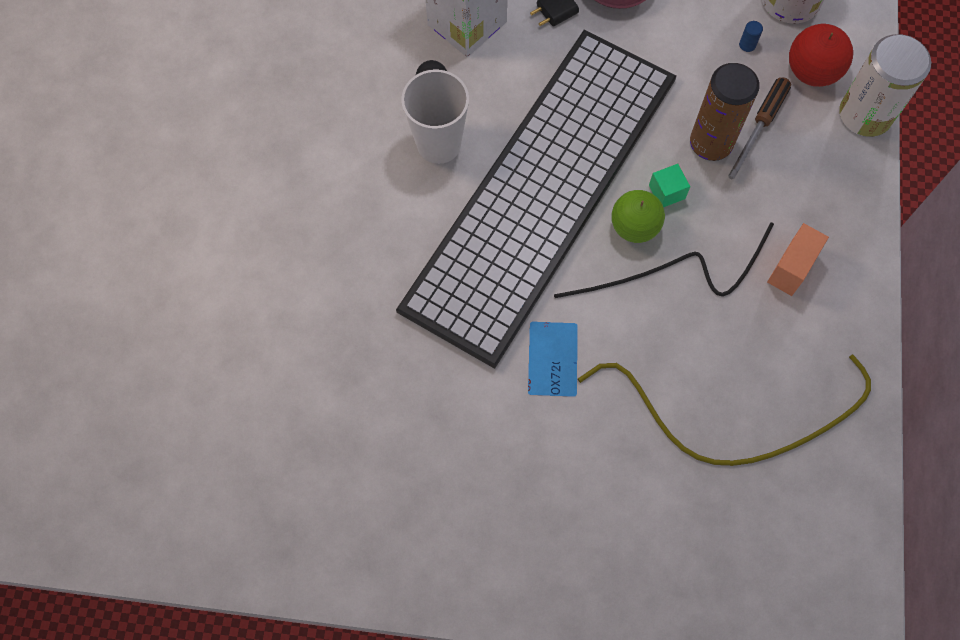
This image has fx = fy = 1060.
<question>distance the card at pixel <553, 359> and the spot at <584, 221></question>
<answer>0.6 feet</answer>
<question>Of the spot at <943, 241> and the screwdriver at pixel <764, 117>, which one is farther from the camera?</question>
<answer>the spot at <943, 241></answer>
<question>What distance separates the screwdriver at pixel <764, 117> from the keyboard at pixel <536, 199>?</question>
<answer>1.0 feet</answer>
<question>Give me the range from the camera to the card at pixel <553, 359>.</question>
<answer>3.9 feet</answer>
<question>Looking at this photo, what's the depth of the keyboard at pixel <536, 199>?</question>
<answer>4.1 feet</answer>
<question>Give me the range from the camera to the spot at <502, 195>.</question>
<answer>4.1 feet</answer>
<question>Where along the depth axis is the spot at <548, 117>, counting from the camera?</question>
<answer>4.2 feet</answer>
<question>From the camera, how far is the spot at <502, 606>?</question>
<answer>3.6 feet</answer>
